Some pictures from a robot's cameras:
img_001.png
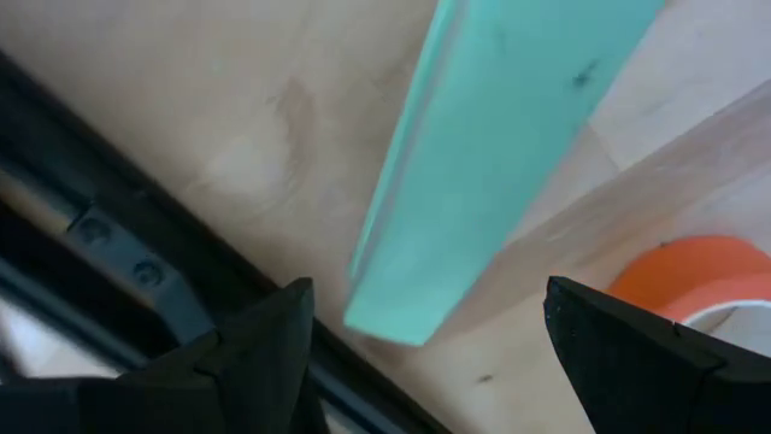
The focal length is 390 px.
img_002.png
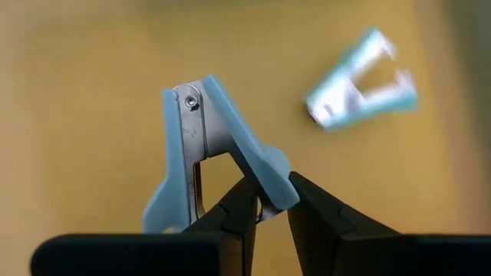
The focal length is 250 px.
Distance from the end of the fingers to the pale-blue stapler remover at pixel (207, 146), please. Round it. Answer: 4 centimetres.
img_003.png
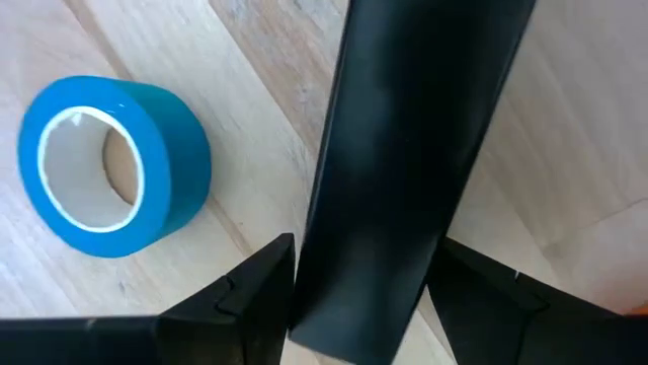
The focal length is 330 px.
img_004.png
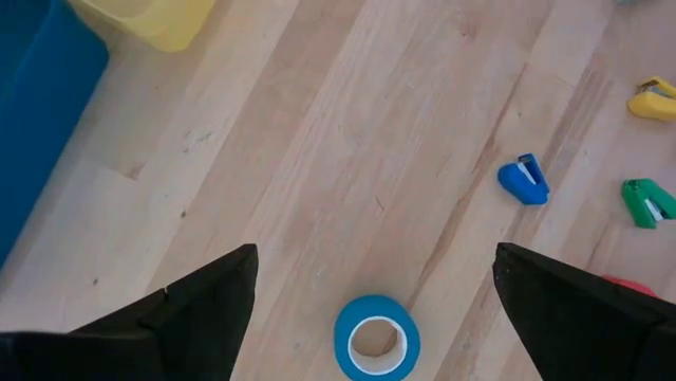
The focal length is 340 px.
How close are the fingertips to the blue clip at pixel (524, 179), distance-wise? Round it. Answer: 20 centimetres.
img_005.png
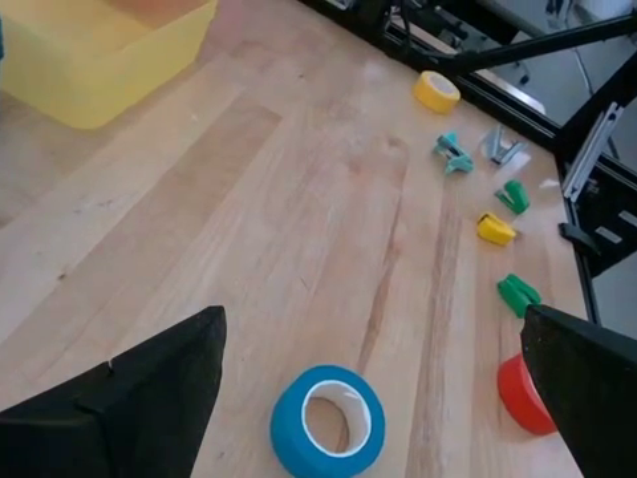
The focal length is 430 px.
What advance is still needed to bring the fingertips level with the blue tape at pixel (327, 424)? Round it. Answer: 11 centimetres.
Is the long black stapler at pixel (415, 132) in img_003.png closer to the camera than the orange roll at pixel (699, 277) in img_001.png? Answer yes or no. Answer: Yes.
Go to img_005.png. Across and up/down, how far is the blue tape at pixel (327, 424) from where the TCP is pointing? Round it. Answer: 1 centimetre to the left / 13 centimetres down.
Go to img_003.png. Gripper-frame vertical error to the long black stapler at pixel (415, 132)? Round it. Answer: 4 centimetres up.
